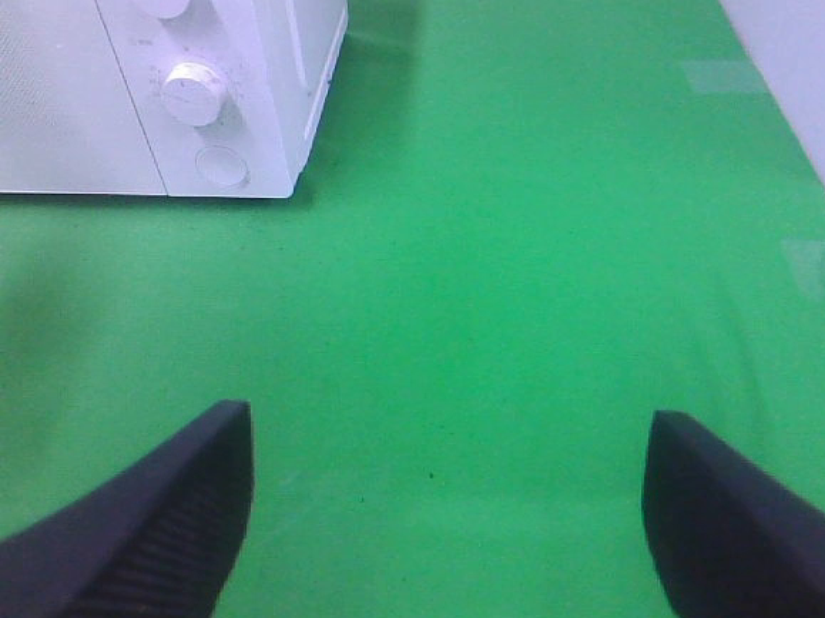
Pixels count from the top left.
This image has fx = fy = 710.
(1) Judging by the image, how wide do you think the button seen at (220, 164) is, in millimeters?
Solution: 34 mm
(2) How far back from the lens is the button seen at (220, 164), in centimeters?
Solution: 50.1 cm
